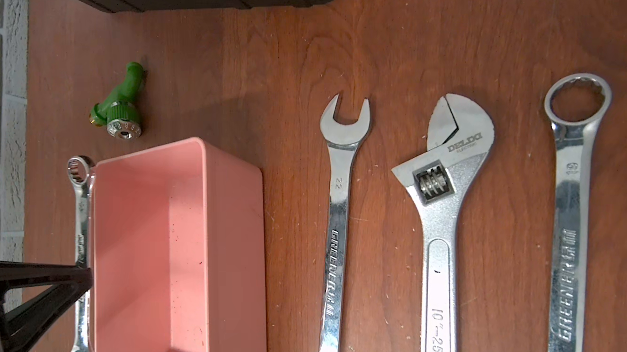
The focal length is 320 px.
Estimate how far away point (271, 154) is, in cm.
29.9
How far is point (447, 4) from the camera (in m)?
0.22
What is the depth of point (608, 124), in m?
0.18
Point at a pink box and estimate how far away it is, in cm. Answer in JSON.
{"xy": [180, 312], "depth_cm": 36.1}
